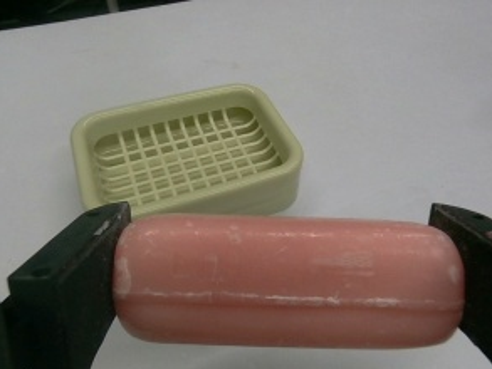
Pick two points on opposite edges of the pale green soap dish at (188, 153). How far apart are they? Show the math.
True span: about 12.6 cm
Edge pixels: (73, 151), (301, 148)
Span in pixels = sqrt((301 - 73)^2 + (151 - 148)^2) = 228 px
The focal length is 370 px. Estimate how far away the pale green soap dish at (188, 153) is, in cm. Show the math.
Distance from the camera = focal length * true span / span in pixels = 370 * 12.6 / 228 = 20.4 cm
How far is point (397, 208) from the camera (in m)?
0.23
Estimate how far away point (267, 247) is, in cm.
7.7
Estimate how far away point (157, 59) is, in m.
0.31
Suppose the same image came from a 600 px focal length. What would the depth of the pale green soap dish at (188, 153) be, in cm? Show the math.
Distance from the camera = focal length * true span / span in pixels = 600 * 12.6 / 228 = 33.2 cm
